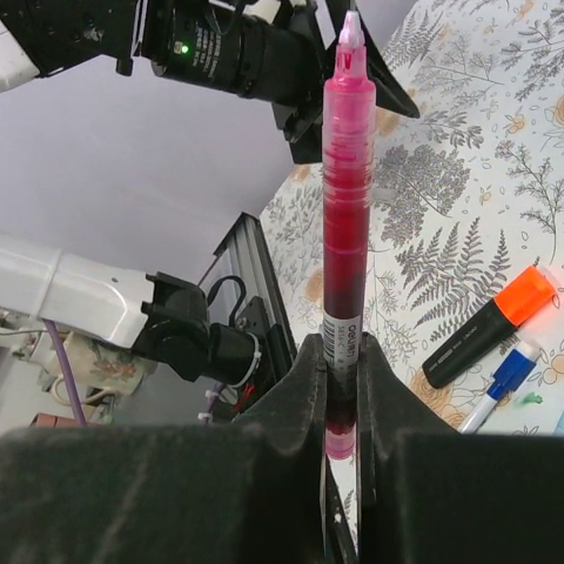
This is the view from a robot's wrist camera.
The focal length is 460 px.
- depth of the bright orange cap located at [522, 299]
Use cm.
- ~29.1cm
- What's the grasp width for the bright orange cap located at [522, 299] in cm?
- ~3.3cm
